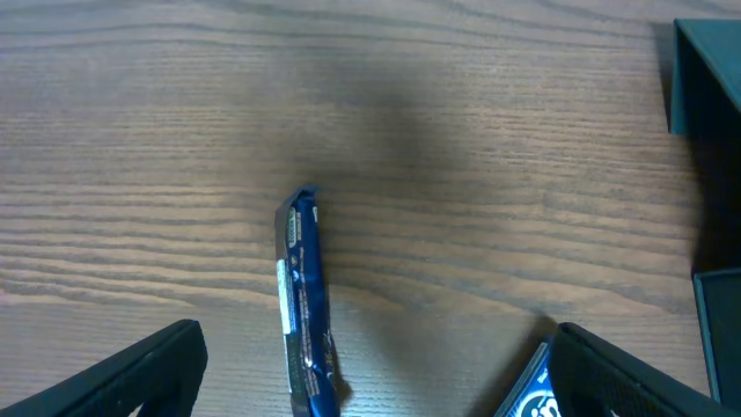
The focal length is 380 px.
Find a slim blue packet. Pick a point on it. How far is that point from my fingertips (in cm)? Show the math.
Where the fingertips would meet: at (369, 342), depth: about 9.5 cm
Slim blue packet: at (303, 302), depth: about 21.1 cm
Forward = object depth - fingertip depth = 21.1 - 9.5 = 11.6 cm
Right of the fingertips: about -3.8 cm
Down from the fingertips: about 1.9 cm
Total distance = sqrt(forward^2 + right^2 + down^2) = sqrt(11.6^2 + (-3.8)^2 + 1.9^2) = 12.4 cm
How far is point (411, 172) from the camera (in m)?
0.26
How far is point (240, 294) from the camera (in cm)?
24.1
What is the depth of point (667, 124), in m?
0.26
